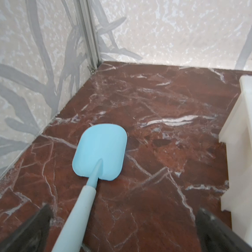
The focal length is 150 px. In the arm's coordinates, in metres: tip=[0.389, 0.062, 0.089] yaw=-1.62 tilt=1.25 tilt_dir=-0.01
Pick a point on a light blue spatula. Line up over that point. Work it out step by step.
Light blue spatula: at (99, 155)
Going straight down, the gripper lands at: (128, 244)
Error right in the picture ≈ -0.037 m
Error up in the picture ≈ 0.092 m
Picture right, in the arm's axes = (cos(yaw), sin(yaw)) = (cos(-1.62), sin(-1.62)) = (-0.049, -0.999)
Picture up, in the arm's axes = (-sin(yaw), cos(yaw)) = (0.999, -0.049)
Move = error right * picture right + error up * picture up = -0.037 * (-0.049, -0.999) + 0.092 * (0.999, -0.049) = (0.094, 0.032) m
New position = tip + move = (0.389, 0.062) + (0.094, 0.032) = (0.483, 0.094) m
Length of the move = sqrt(0.094^2 + 0.032^2) = 0.099 m
Lined up before moving (within 0.02 m)? 0.099 >= 0.02, so no
